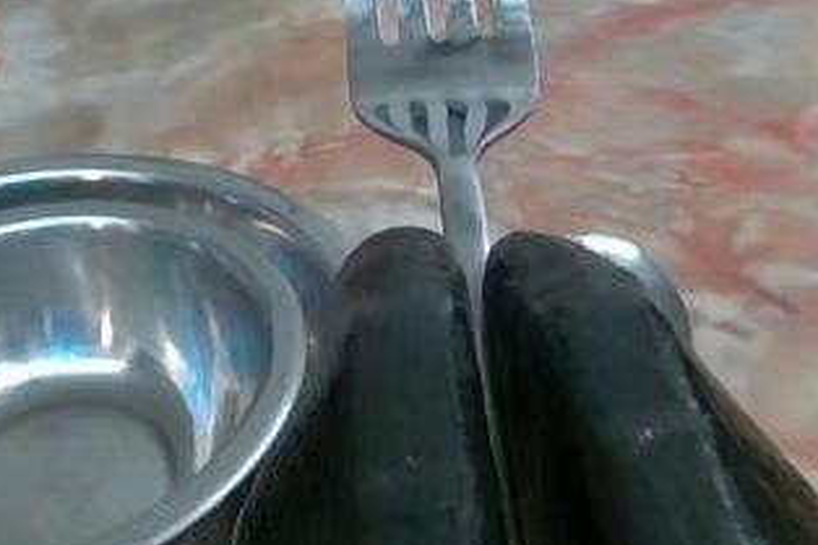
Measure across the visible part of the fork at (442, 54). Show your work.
Physical size ~ 2.4 cm
Endpoints: (346, 66), (532, 43)
Apparent size = sqrt((532 - 346)**2 + (66 - 43)**2) = 187 px
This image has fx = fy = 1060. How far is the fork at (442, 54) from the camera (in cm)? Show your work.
Distance = focal length * physical size / apparent size = 1060 * 2.4 / 187 = 13.6 cm
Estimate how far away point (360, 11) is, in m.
0.14
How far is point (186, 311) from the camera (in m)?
0.26
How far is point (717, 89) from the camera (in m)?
0.41
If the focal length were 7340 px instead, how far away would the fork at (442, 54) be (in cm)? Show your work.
Distance = focal length * physical size / apparent size = 7340 * 2.4 / 187 = 94.2 cm
